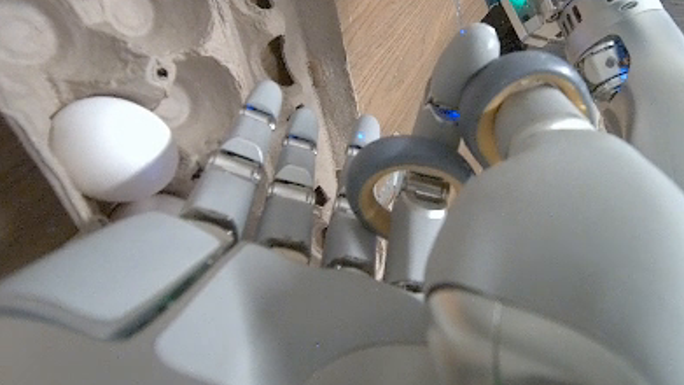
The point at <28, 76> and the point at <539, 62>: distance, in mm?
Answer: Roughly 204 mm in a straight line.
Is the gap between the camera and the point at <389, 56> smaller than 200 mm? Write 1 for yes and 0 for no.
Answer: 0
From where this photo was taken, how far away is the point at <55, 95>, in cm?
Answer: It's about 19.4 cm away.
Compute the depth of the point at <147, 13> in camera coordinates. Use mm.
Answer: Roughly 228 mm.
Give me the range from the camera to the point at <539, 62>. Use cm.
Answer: I'd say 7.7 cm.
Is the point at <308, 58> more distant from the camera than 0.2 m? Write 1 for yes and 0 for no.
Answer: 1
